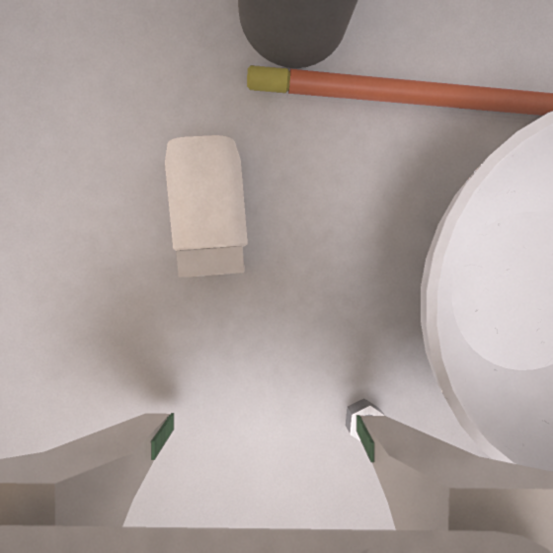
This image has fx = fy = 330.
Q1. From where this photo was taken, how far away is the plug seen at (x=205, y=204)?
A1. around 10.3 centimetres

Q2. I need the actual distance from the plug seen at (x=205, y=204) to pixel (x=282, y=171), not the on-screen one.
A2. around 3.4 centimetres

Q3. Could you estimate how far the nut seen at (x=361, y=410) is from the camera?
A3. around 12.0 centimetres

